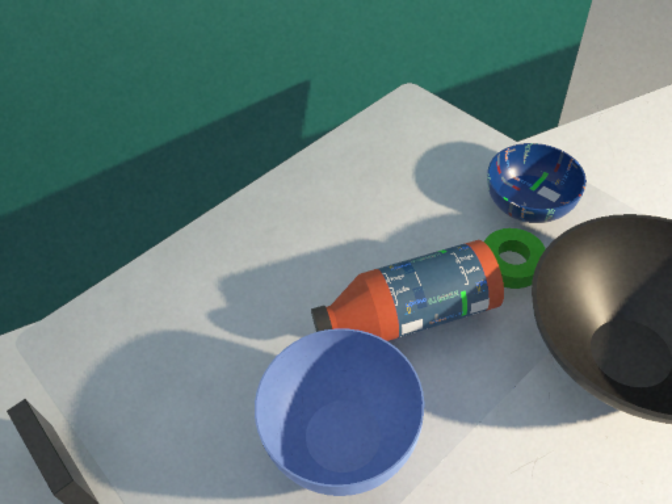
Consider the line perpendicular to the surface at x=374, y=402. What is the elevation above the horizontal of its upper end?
51 deg
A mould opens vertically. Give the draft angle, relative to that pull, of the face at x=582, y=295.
47 deg
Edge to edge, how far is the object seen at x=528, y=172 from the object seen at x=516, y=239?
1.2 centimetres
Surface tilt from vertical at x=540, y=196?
90 deg
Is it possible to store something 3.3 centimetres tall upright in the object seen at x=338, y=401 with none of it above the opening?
yes
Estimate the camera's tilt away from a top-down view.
39 deg
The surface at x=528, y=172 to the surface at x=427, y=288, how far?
24.6 centimetres
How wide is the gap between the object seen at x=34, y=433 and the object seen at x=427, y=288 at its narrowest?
22.9 centimetres
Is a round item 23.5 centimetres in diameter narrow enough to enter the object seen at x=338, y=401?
no
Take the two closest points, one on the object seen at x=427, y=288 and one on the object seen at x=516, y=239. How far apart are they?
1.2 centimetres
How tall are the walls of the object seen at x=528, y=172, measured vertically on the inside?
3.5 centimetres
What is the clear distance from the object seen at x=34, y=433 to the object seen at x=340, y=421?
14.5 centimetres
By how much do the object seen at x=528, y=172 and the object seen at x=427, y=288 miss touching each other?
7.0 centimetres
